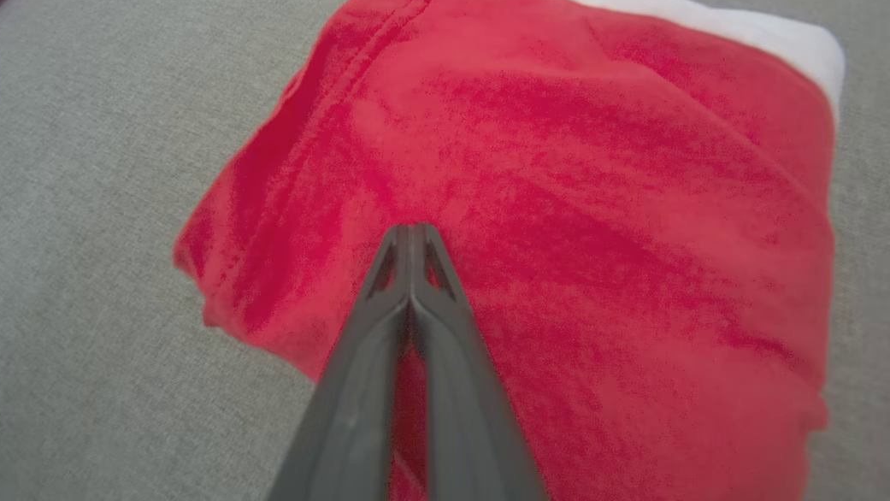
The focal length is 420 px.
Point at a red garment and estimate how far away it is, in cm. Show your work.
Pixel: (579, 117)
Opposite edges: (238, 152), (828, 298)
Apparent span = sqrt((828 - 238)^2 + (298 - 152)^2) = 608 px
Physical span ≈ 16.2 cm
Depth = focal length * physical span / apparent span = 420 * 16.2 / 608 = 11.2 cm
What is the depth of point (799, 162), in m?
0.10
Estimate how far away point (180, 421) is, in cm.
13.6
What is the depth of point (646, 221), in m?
0.10
